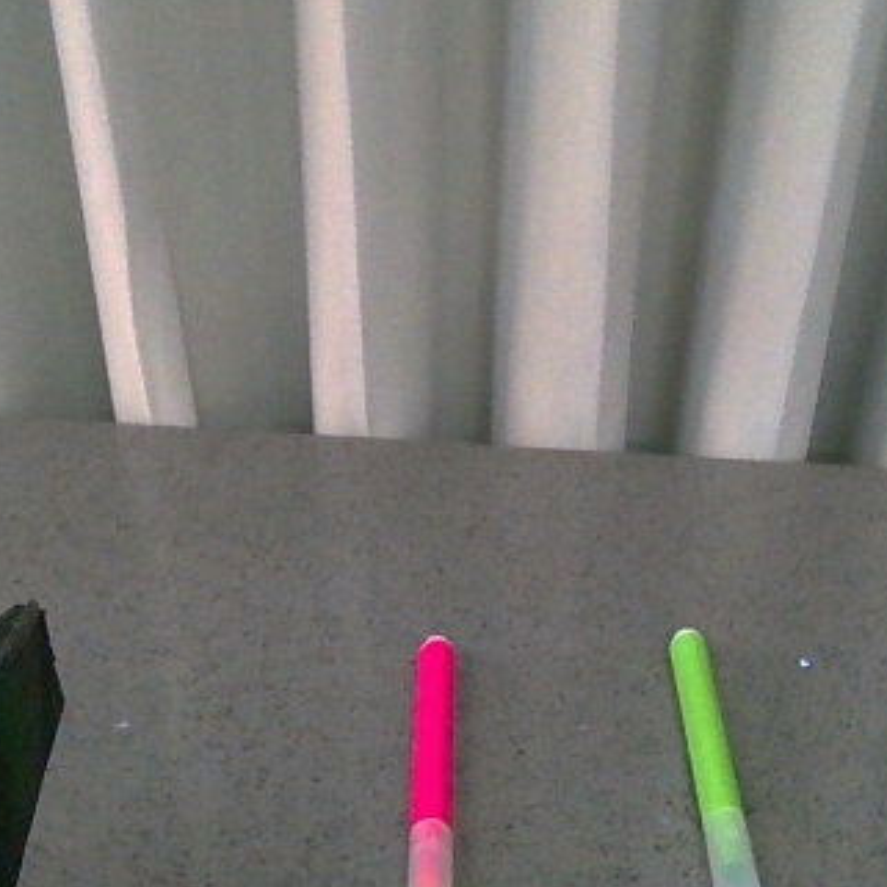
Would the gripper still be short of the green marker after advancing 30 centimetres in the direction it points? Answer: No.
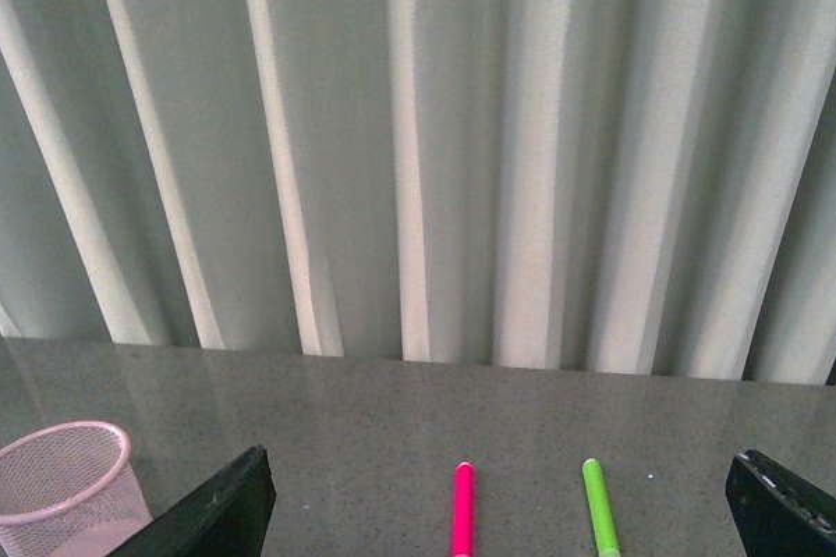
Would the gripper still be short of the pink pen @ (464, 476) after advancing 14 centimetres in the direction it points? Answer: Yes.
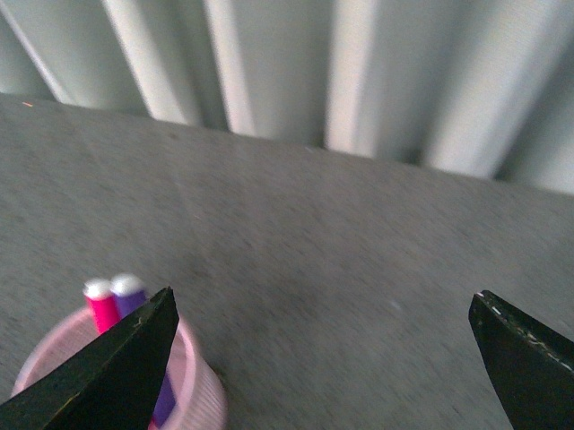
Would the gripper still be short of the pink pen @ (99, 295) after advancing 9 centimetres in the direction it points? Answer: No.
